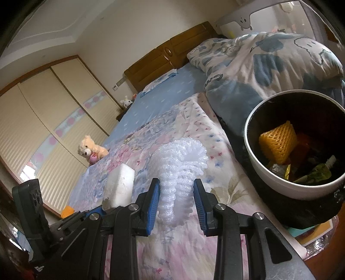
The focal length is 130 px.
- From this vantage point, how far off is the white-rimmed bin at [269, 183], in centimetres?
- 12.5 centimetres.
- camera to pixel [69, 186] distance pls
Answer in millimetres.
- 1167 millimetres.
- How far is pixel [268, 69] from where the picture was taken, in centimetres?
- 24.9 centimetres.
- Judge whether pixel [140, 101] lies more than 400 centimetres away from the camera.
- No.
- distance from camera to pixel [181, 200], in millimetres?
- 107 millimetres.
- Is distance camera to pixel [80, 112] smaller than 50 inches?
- No.
